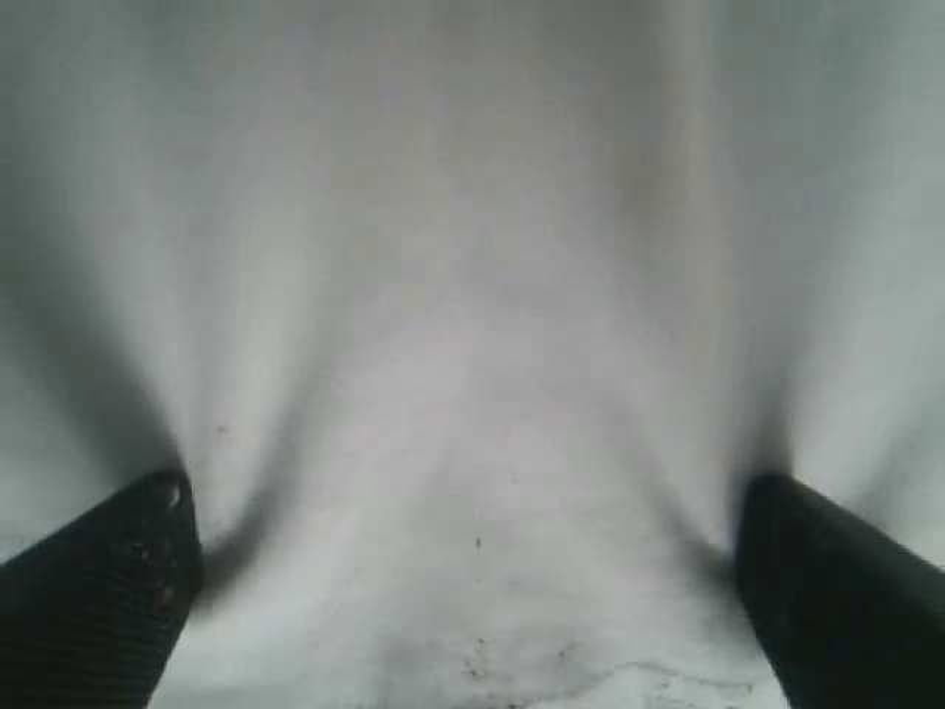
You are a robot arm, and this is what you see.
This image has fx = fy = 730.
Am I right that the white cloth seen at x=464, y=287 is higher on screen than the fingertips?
yes
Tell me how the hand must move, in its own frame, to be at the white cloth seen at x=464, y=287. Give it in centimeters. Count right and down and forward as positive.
(0.0, -4.0, 0.0)
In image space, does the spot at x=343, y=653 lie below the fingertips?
yes
